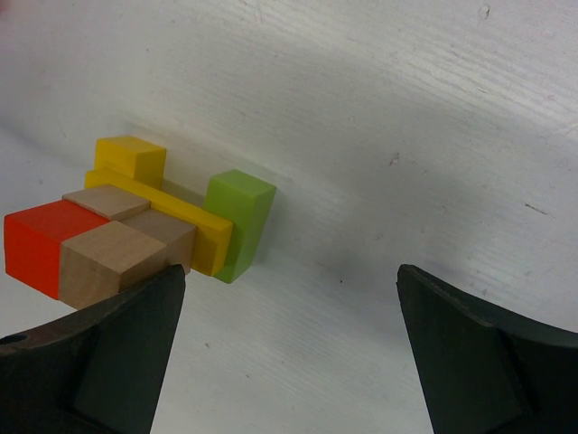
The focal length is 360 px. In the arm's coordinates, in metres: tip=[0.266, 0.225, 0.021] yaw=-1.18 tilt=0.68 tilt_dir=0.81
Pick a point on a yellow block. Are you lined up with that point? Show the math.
Yellow block: pixel (131, 157)
Going straight down, the gripper lands at: (314, 240)
Offset right in the picture ≈ -0.086 m
Offset up in the picture ≈ 0.042 m
Picture right, in the arm's axes = (cos(yaw), sin(yaw)) = (cos(-1.18), sin(-1.18)) = (0.381, -0.925)
Picture up, in the arm's axes = (-sin(yaw), cos(yaw)) = (0.925, 0.381)
Move = offset right · picture right + offset up · picture up = -0.086 · (0.381, -0.925) + 0.042 · (0.925, 0.381) = (0.006, 0.096) m
Target = tip + move = (0.266, 0.225) + (0.006, 0.096) = (0.272, 0.321) m
Length of the move = √(0.006² + 0.096²) = 0.096 m
Lined up (within 0.02 m)? 0.096 ≥ 0.02, so no
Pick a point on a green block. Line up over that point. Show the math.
Green block: pixel (239, 198)
Going straight down, the gripper lands at: (314, 240)
Offset right in the picture ≈ -0.028 m
Offset up in the picture ≈ 0.024 m
Picture right, in the arm's axes = (cos(yaw), sin(yaw)) = (cos(-1.18), sin(-1.18)) = (0.381, -0.925)
Picture up, in the arm's axes = (-sin(yaw), cos(yaw)) = (0.925, 0.381)
Move = offset right · picture right + offset up · picture up = -0.028 · (0.381, -0.925) + 0.024 · (0.925, 0.381) = (0.012, 0.035) m
Target = tip + move = (0.266, 0.225) + (0.012, 0.035) = (0.278, 0.260) m
Length of the move = √(0.012² + 0.035²) = 0.037 m
Lined up before the move (within 0.02 m)? 0.037 ≥ 0.02, so no
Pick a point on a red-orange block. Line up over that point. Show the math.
Red-orange block: pixel (34, 231)
Going straight down, the gripper lands at: (314, 240)
Offset right in the picture ≈ -0.073 m
Offset up in the picture ≈ 0.022 m
Picture right, in the arm's axes = (cos(yaw), sin(yaw)) = (cos(-1.18), sin(-1.18)) = (0.381, -0.925)
Picture up, in the arm's axes = (-sin(yaw), cos(yaw)) = (0.925, 0.381)
Move = offset right · picture right + offset up · picture up = -0.073 · (0.381, -0.925) + 0.022 · (0.925, 0.381) = (-0.007, 0.076) m
Target = tip + move = (0.266, 0.225) + (-0.007, 0.076) = (0.259, 0.301) m
Length of the move = √((-0.007)² + 0.076²) = 0.076 m
Lined up before the move (within 0.02 m)? 0.076 ≥ 0.02, so no
